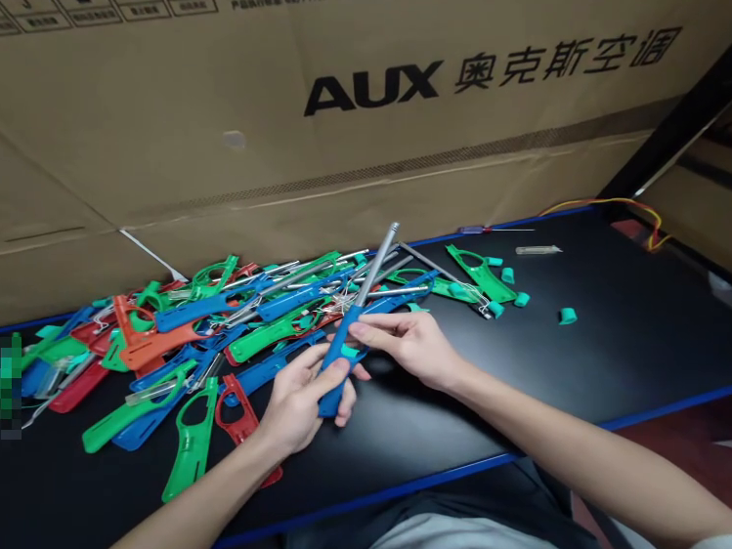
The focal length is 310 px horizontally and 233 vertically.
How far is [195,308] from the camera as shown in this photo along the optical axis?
0.376 m

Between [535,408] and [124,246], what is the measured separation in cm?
49.9

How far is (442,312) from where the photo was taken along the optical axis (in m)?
0.428

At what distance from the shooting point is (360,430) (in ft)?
1.028

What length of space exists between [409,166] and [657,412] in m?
0.454

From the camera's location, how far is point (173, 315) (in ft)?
1.200

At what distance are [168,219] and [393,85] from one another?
0.968 ft

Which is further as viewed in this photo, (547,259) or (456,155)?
(547,259)

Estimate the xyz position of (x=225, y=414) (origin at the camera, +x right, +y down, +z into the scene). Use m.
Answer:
(-0.161, 0.212, 0.337)

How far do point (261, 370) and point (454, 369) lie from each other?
229 mm

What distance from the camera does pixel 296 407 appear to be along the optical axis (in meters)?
0.255

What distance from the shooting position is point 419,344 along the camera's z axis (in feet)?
0.889

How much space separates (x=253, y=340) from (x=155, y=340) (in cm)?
11.1

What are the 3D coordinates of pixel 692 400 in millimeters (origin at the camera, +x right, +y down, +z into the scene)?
(351, 180, 324)

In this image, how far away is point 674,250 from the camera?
0.499 m

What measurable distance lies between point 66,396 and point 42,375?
2.01 inches

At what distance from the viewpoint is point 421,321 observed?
0.986 ft

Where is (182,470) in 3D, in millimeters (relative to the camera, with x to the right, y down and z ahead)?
(-187, 263, 292)

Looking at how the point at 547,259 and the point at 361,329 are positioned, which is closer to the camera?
the point at 361,329

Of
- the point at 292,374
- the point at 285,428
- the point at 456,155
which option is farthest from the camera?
the point at 456,155

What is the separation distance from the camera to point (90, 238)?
0.363 metres

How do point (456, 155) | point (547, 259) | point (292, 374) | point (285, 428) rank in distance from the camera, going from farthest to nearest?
point (547, 259)
point (456, 155)
point (292, 374)
point (285, 428)
